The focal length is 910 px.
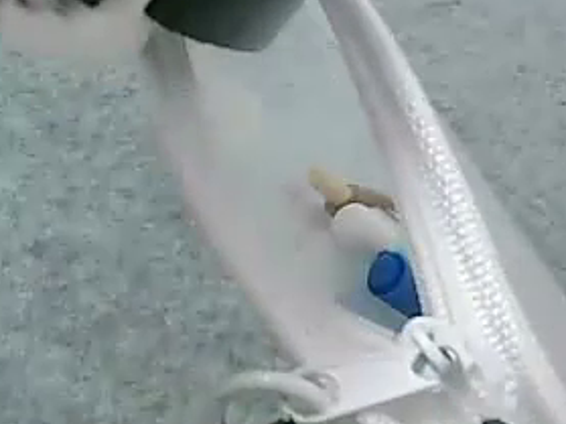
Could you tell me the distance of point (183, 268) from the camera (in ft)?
1.06

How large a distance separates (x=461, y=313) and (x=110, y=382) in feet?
0.54

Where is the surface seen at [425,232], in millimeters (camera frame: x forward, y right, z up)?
(157, 25, -3)

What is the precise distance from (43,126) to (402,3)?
0.592 feet

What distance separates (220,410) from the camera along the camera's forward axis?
0.929 ft

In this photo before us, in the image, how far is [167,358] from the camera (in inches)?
11.71

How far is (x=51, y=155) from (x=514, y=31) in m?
0.22

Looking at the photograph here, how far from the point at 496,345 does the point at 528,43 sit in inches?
11.87

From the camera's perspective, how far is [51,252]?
33.0cm

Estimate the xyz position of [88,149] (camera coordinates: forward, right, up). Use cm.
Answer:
(36.8, -7.5, 2.4)

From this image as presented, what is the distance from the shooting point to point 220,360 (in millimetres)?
297

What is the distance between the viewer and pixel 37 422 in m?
0.28

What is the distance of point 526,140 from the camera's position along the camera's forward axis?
1.240ft

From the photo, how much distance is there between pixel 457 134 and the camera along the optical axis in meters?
0.38

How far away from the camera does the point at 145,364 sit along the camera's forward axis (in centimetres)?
29.6

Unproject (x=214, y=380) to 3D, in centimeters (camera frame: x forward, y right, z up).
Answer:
(29.1, -2.2, -5.3)
